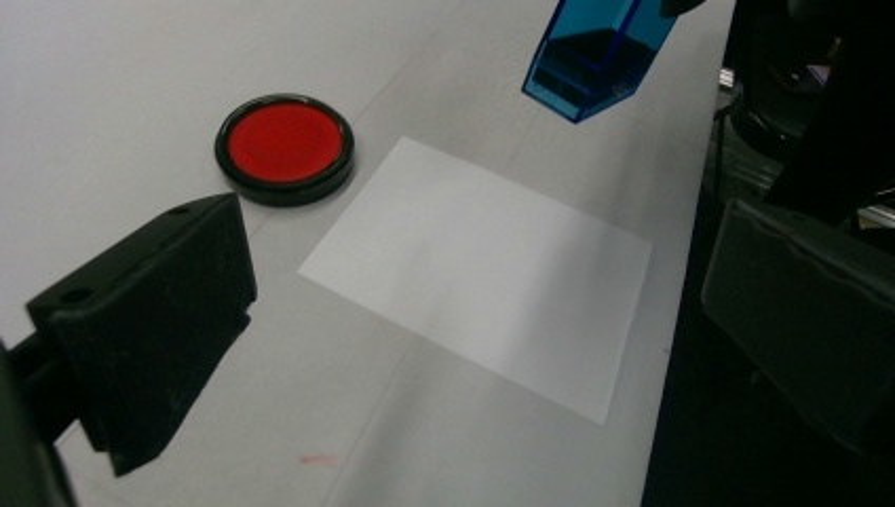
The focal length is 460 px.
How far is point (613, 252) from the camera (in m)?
0.239
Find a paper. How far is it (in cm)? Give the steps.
Pixel: (486, 267)
Edge pixels: (353, 201), (625, 334)
Span in the image = √((625 − 353)² + (334 − 201)²) = 303 px
Actual span ≈ 14.7 cm
Depth = focal length × actual span / span in the image = 460 × 14.7 / 303 = 22.3 cm
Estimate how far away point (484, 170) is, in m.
0.258
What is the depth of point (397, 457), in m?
0.173
